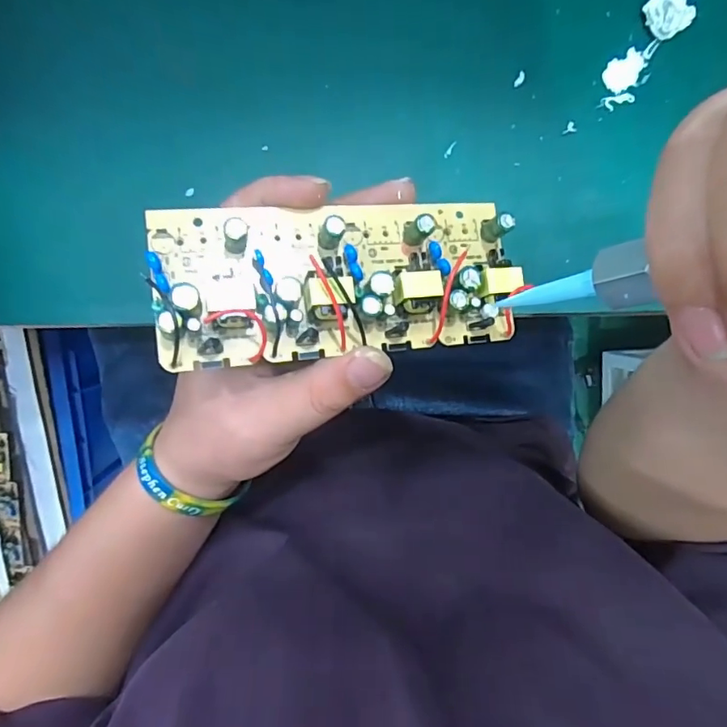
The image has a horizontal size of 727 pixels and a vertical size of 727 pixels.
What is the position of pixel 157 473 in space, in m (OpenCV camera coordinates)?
(-0.094, 0.050, 0.237)

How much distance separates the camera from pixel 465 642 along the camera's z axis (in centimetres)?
21.4

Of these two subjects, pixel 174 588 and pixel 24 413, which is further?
pixel 24 413

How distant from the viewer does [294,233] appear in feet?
0.646

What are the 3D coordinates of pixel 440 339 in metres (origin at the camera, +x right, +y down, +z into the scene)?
(0.031, -0.010, 0.207)

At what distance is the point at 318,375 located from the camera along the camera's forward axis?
7.62 inches

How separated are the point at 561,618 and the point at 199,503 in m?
0.168

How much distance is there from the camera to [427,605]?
0.229 m

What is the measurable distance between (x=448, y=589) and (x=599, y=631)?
6.3 cm

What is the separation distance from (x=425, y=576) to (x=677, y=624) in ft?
0.340

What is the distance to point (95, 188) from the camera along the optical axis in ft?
1.034

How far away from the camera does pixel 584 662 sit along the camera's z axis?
20.5 centimetres

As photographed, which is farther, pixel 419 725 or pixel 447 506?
pixel 447 506

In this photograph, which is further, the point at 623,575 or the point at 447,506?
the point at 447,506

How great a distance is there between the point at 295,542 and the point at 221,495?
0.047m

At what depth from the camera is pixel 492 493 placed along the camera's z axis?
28.6 cm

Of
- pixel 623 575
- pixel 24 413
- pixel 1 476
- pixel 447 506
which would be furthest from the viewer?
pixel 24 413

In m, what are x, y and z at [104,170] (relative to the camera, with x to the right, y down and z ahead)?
(-0.157, -0.117, 0.315)

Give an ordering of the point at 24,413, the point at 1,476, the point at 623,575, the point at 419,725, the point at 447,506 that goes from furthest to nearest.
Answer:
the point at 24,413 → the point at 1,476 → the point at 447,506 → the point at 623,575 → the point at 419,725

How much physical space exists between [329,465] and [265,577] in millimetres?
86

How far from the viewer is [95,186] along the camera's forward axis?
31.5cm

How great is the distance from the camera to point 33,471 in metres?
0.680

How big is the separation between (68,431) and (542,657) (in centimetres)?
65.0
